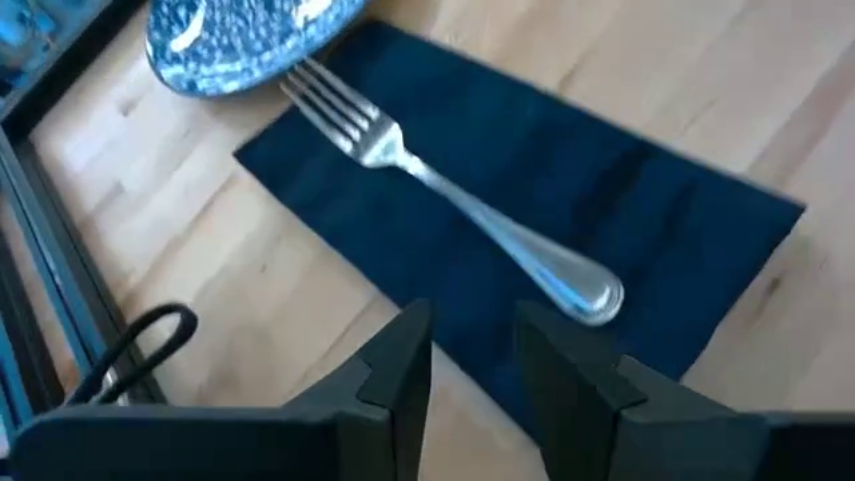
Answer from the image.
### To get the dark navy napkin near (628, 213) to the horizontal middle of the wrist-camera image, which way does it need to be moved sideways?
Left.

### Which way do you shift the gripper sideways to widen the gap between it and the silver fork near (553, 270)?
Left.

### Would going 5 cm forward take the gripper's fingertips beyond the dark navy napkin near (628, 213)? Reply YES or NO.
NO.

